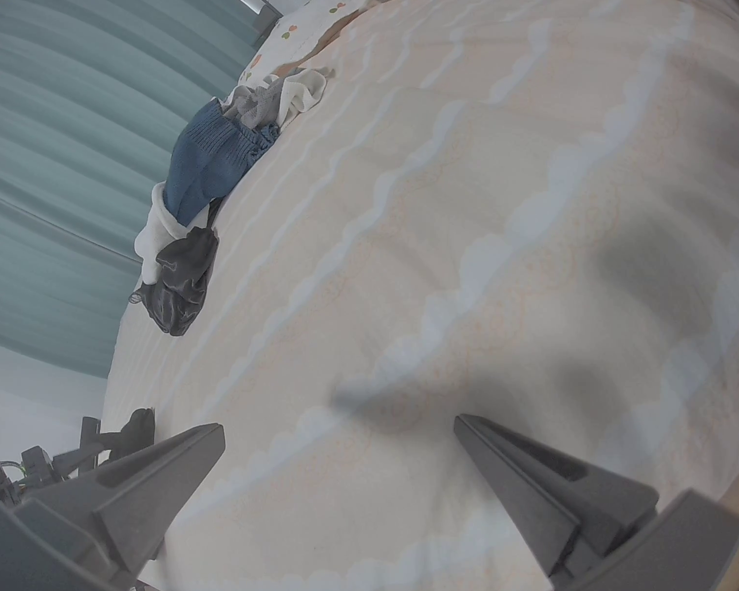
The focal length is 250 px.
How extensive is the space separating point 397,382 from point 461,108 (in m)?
0.162

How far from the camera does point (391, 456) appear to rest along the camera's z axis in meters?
0.093

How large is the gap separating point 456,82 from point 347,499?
0.261 meters

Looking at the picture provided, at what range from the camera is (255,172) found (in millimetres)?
328

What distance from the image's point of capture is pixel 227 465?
0.475 feet

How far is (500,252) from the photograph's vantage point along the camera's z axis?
0.098 metres

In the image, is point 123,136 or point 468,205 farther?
point 123,136

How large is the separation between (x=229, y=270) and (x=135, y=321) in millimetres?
794

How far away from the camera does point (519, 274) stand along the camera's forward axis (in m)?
0.090

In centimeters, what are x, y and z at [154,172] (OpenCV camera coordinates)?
(-124.0, -74.8, 106.9)

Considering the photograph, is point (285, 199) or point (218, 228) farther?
point (218, 228)

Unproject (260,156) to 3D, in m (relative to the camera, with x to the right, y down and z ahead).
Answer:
(-0.165, -0.223, 0.345)

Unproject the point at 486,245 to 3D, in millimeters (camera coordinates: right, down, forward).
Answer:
(50, -21, 102)

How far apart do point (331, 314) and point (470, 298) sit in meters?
0.074

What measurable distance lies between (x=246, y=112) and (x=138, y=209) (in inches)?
60.36

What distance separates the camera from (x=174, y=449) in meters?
0.054

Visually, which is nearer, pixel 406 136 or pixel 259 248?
pixel 406 136

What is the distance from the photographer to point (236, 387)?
17.1 cm

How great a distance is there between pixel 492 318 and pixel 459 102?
0.139 meters

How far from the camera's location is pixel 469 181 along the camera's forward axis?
0.378 feet

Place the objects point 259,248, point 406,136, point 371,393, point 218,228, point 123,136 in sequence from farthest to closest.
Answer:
point 123,136
point 218,228
point 259,248
point 406,136
point 371,393

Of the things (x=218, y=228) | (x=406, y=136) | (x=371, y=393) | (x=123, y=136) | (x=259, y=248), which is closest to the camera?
(x=371, y=393)

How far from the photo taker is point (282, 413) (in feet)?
0.441
